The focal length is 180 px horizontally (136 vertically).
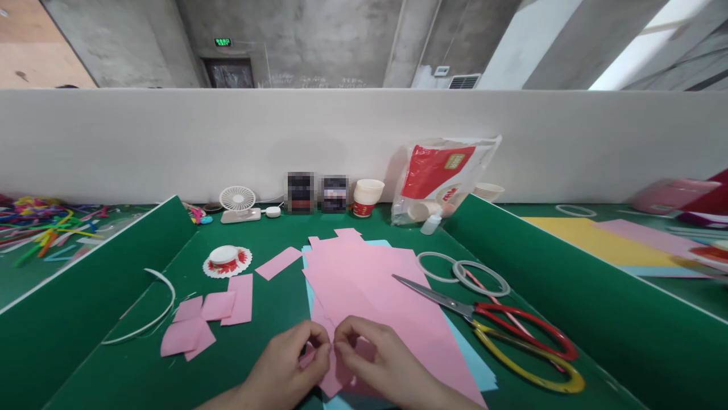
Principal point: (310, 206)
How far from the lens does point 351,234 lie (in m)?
0.491

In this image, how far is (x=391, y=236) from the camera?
0.485m

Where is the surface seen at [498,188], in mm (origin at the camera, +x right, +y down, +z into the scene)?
(544, -71, 530)

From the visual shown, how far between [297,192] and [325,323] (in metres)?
0.418

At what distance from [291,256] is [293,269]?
0.039 meters

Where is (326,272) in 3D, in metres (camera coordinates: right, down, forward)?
(0.032, 0.176, 0.374)

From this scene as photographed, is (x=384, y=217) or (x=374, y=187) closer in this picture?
(x=374, y=187)

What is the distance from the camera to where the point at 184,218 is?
45.8 centimetres

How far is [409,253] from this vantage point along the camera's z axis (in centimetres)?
42.8

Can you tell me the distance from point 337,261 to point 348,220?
7.73 inches

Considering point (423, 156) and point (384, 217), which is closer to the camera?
point (423, 156)

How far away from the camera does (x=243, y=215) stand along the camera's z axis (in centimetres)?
54.5

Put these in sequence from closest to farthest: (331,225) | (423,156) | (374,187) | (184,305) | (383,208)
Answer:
(184,305) → (423,156) → (374,187) → (331,225) → (383,208)

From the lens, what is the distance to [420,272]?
1.239 feet

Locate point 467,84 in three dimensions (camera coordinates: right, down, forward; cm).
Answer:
(325.0, -336.0, 380.1)

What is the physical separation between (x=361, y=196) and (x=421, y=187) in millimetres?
143

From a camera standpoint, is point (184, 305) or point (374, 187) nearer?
point (184, 305)

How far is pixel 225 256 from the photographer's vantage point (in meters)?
0.375

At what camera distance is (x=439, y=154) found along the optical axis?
385mm

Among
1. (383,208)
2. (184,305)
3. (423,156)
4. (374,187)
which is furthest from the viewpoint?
(383,208)

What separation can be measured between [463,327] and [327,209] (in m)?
0.443

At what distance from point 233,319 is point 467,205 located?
0.573 meters

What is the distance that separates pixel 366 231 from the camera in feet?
1.643
